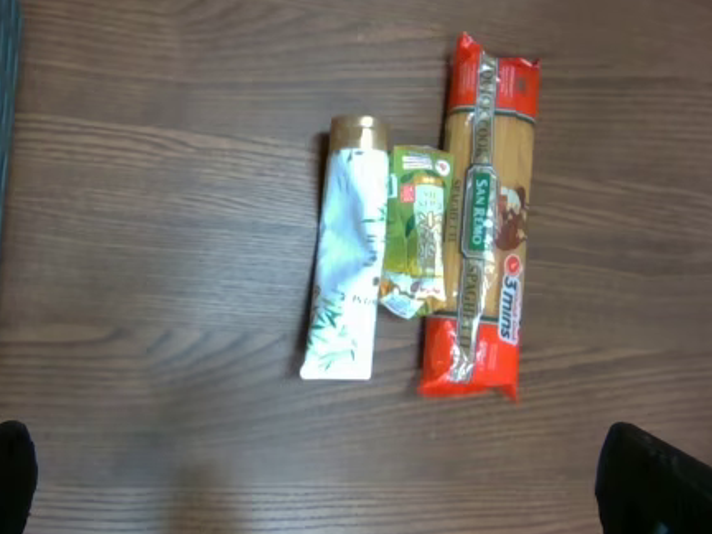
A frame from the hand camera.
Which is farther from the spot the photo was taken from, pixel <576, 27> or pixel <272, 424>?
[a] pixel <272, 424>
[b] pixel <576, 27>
[b] pixel <576, 27>
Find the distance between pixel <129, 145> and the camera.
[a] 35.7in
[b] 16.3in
[b] 16.3in
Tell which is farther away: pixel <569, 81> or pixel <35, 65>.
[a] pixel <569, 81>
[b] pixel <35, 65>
[a] pixel <569, 81>
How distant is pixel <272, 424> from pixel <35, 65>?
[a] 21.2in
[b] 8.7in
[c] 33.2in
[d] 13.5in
[d] 13.5in
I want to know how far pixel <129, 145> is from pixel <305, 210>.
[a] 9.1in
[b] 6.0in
[b] 6.0in
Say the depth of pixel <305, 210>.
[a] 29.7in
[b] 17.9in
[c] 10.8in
[b] 17.9in
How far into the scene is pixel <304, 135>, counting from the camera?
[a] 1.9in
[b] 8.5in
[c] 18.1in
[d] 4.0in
[c] 18.1in
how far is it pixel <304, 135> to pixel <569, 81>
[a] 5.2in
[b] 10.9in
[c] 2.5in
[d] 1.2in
[b] 10.9in
